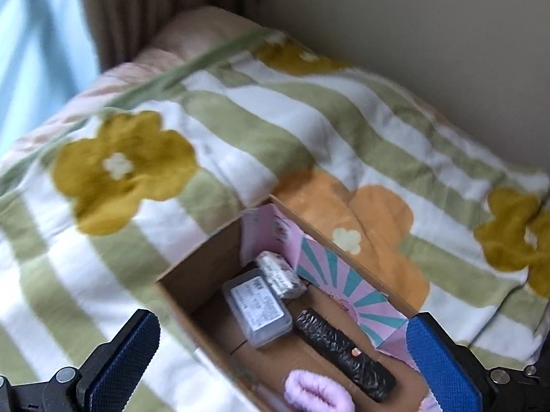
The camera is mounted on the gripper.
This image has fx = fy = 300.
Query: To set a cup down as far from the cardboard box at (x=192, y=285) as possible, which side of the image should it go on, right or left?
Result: Right
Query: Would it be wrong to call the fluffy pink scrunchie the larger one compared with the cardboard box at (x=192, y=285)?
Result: Yes
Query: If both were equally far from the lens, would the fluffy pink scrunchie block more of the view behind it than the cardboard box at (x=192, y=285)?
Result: No
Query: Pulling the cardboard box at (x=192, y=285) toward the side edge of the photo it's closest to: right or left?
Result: Left
